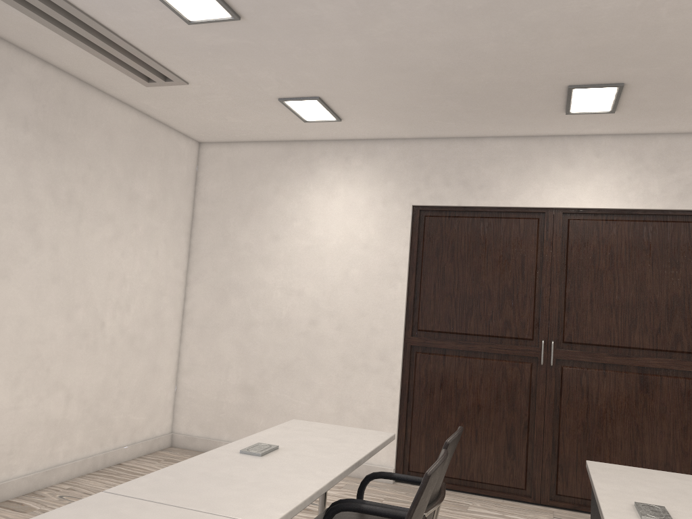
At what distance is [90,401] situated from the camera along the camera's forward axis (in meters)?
4.64

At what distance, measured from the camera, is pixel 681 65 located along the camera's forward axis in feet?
11.2

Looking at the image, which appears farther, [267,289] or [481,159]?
[267,289]

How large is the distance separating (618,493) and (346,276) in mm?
3268

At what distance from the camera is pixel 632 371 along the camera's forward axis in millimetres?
4562

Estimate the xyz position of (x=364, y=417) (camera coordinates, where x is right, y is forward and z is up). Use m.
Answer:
(0.16, 5.11, -1.34)

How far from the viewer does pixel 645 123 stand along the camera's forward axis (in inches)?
174

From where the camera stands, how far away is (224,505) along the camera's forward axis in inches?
71.6

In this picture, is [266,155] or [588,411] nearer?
[588,411]

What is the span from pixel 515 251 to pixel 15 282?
3698mm

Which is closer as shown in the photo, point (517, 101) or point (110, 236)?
point (517, 101)

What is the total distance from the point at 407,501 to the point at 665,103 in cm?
335

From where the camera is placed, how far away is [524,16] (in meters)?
3.00

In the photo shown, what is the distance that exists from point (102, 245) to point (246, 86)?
5.57 feet

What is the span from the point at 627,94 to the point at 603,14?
112 cm

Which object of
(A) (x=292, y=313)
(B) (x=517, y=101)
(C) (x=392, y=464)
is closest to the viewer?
(B) (x=517, y=101)

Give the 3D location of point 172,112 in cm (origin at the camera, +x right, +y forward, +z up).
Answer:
(-145, 500, 123)

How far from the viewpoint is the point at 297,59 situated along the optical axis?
3.73 meters

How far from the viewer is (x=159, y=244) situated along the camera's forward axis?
5374 mm

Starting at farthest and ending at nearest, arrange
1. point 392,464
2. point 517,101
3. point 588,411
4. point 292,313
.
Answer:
point 292,313 → point 392,464 → point 588,411 → point 517,101

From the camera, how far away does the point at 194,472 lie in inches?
84.5

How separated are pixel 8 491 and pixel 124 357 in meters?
1.33

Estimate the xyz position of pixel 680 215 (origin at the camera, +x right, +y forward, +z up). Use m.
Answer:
(2.55, 4.56, 0.34)
